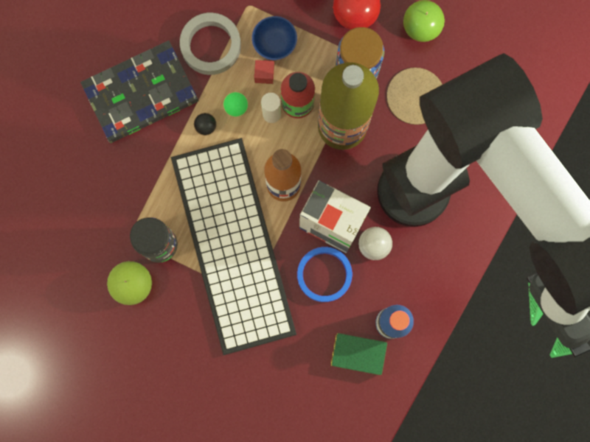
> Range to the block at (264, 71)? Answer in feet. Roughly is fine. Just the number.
5
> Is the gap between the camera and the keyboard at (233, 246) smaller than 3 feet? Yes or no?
No.
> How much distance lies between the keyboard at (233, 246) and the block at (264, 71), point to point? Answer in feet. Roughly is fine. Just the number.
1
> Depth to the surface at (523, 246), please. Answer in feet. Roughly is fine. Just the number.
8
